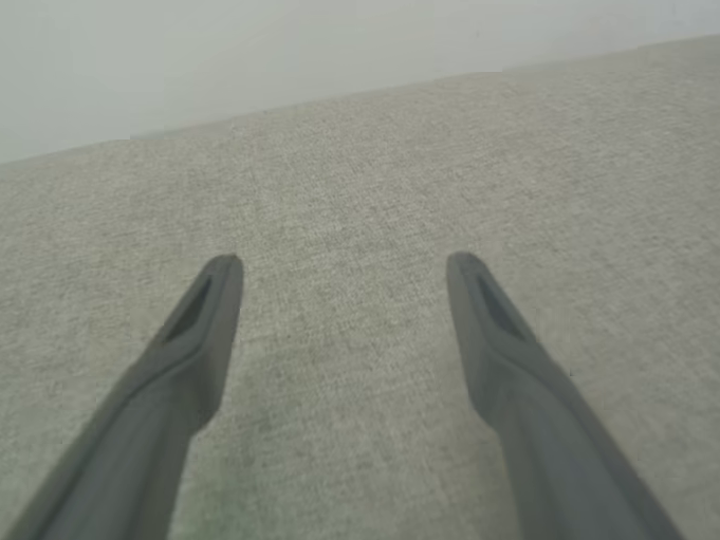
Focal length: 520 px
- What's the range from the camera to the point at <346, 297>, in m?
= 0.152
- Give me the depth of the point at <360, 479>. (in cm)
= 11.1
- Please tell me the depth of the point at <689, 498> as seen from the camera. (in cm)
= 10.2
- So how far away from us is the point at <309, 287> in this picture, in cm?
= 15.7
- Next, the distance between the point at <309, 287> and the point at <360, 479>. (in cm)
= 6.2
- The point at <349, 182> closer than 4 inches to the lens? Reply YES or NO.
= NO.
